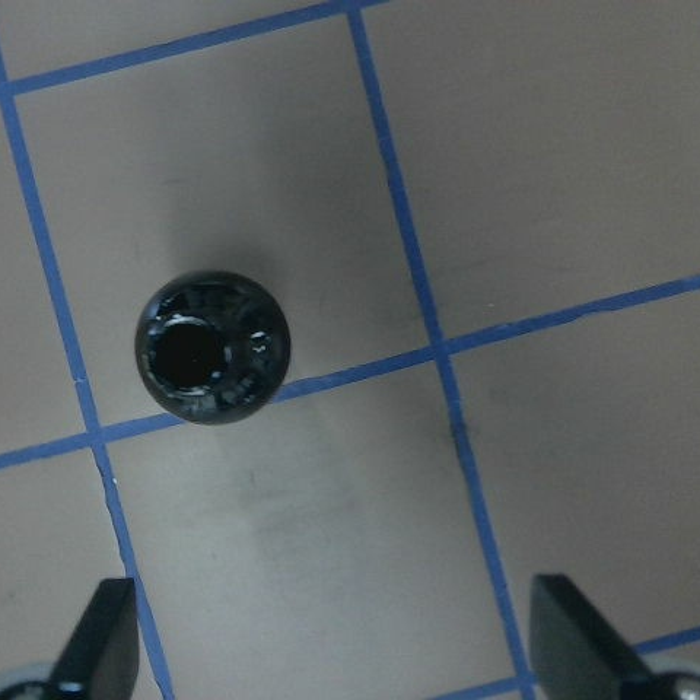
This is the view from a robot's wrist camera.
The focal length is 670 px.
<question>In the picture from the camera on the wrist, what's the up/down difference between the bottle @ (212, 331) and the gripper's direction line in centimetres? Round it. Reply in plain English.</question>
<answer>For the arm to point straight at the bottle @ (212, 331), its up/down shift in the gripper's own frame is 5 cm up.</answer>
<question>how far is the bottle @ (212, 331) off the gripper centerline, left or right in centimetres? Round it. Reply in plain English.</question>
<answer>Measured left/right from the fingertips, the bottle @ (212, 331) sits 4 cm left.</answer>
<question>Please report the distance between the lens and the bottle @ (212, 331). Report lengths in centimetres. Round it. Reply in plain English.</question>
<answer>Measured from the camera, the bottle @ (212, 331) is 34 cm away.</answer>
